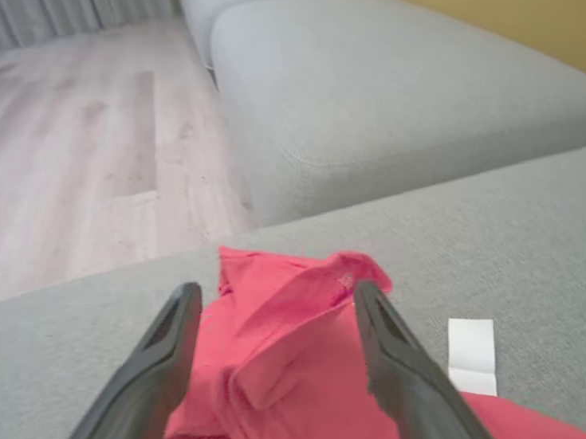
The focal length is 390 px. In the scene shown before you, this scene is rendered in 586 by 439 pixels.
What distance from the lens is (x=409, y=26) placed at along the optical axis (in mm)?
869

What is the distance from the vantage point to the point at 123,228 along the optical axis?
1016 millimetres

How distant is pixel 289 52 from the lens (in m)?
0.819

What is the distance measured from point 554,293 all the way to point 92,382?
31.9 centimetres

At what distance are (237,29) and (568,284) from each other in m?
1.037

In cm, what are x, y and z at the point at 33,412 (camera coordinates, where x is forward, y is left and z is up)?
(23.5, 17.2, -12.7)

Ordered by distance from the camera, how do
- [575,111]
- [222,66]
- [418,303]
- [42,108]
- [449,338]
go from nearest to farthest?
[449,338]
[418,303]
[575,111]
[222,66]
[42,108]

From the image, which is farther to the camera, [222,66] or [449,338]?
[222,66]

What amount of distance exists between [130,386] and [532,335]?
0.251 meters

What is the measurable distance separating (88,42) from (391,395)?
324.2cm

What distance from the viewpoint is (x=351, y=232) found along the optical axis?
0.351 metres

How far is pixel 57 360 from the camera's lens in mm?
269

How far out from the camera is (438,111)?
1.878 feet

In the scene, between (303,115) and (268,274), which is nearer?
(268,274)

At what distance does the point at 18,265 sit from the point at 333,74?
2.847ft

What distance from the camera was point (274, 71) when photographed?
76.8 centimetres

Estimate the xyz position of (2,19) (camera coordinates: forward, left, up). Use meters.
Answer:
(2.799, 2.083, 1.444)

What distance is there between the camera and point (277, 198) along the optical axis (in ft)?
1.900

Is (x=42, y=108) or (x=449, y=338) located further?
(x=42, y=108)

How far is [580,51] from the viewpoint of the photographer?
0.743 m

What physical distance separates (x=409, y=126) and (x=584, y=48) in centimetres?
44.1

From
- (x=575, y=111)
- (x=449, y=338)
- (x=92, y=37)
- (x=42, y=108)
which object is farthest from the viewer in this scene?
(x=92, y=37)

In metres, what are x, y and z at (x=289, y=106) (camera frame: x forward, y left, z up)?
(0.640, 0.005, 0.177)
